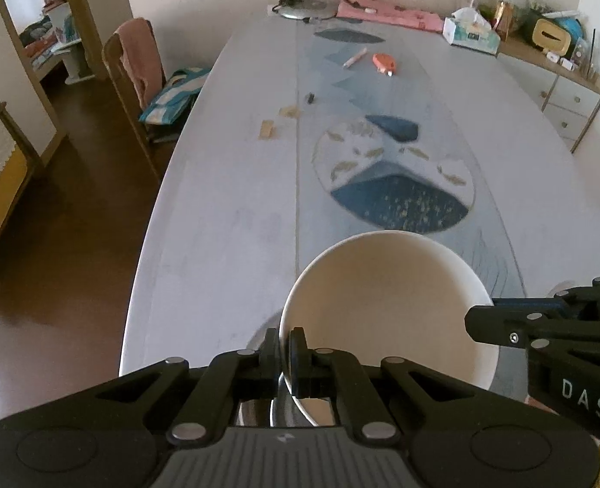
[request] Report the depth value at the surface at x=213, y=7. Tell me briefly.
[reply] About 0.960 m.
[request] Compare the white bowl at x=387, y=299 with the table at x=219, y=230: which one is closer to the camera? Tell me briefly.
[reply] The white bowl.
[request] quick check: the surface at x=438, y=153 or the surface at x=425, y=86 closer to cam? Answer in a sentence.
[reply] The surface at x=438, y=153 is nearer the lens.
